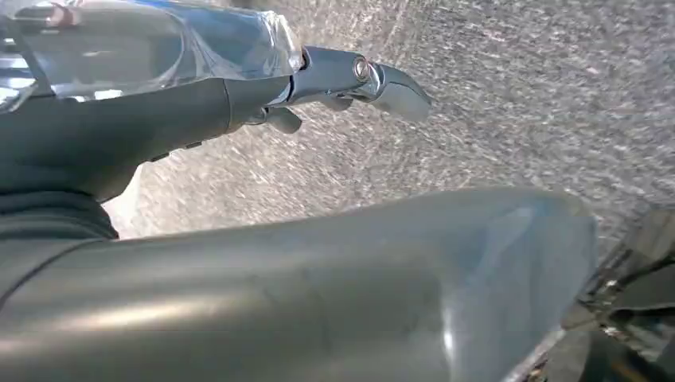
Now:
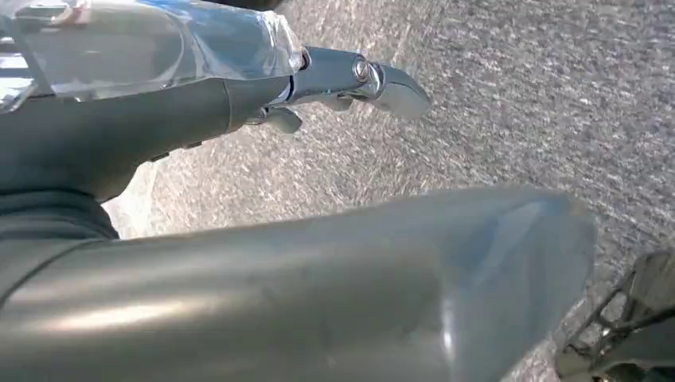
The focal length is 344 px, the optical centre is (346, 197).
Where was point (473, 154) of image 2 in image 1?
[475, 129]
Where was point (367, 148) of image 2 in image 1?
[364, 126]
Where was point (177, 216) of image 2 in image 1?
[165, 202]
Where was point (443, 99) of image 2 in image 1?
[444, 73]
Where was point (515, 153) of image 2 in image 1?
[519, 127]
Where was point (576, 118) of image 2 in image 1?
[583, 89]
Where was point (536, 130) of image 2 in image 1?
[541, 102]
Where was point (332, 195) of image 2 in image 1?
[327, 175]
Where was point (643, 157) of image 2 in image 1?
[652, 127]
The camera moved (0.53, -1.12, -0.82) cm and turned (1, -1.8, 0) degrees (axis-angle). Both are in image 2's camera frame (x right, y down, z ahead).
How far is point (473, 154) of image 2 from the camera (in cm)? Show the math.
Same point in image 1: (475, 129)
Lens distortion: small
Corrected for the turn = (475, 129) rotated by (-1, 1.8, 0) degrees = (487, 134)
Shift in y = 134 − 154 = -20 px
Pixels from centre = 134 − 197 = -63 px
Depth = (focal length × move down − pixels from centre × move ahead) / shift = (344 × (-1.12) − (-63) × (-0.82)) / (-20) = (-385.28 − 51.66) / (-20) = -436.94 / (-20) = 21.8 cm
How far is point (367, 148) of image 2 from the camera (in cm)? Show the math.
Same point in image 1: (364, 126)
Lens distortion: small
Corrected for the turn = (364, 126) rotated by (-1, 1.8, 0) degrees = (375, 132)
Shift in y = 132 − 148 = -16 px
Pixels from centre = 132 − 197 = -65 px
Depth = (focal length × move down − pixels from centre × move ahead) / shift = (344 × (-1.12) − (-65) × (-0.82)) / (-16) = (-385.28 − 53.3) / (-16) = -438.58 / (-16) = 27.4 cm
